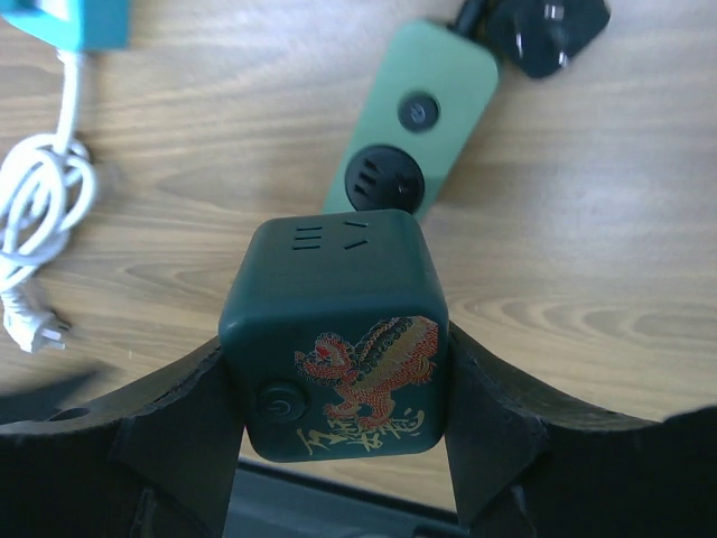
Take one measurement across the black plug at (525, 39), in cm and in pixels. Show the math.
Actual size ~ 3.7 cm
Edges: (489, 39), (594, 39)
Size in the image = 594 - 489 = 105 px
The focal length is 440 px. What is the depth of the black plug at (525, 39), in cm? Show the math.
Distance from the camera = focal length * actual size / size in the image = 440 * 3.7 / 105 = 15.5 cm
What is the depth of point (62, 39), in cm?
21.3
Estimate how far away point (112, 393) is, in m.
0.088
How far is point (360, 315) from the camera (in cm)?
10.3
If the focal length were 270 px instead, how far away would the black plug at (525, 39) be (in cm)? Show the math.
Distance from the camera = focal length * actual size / size in the image = 270 * 3.7 / 105 = 9.5 cm
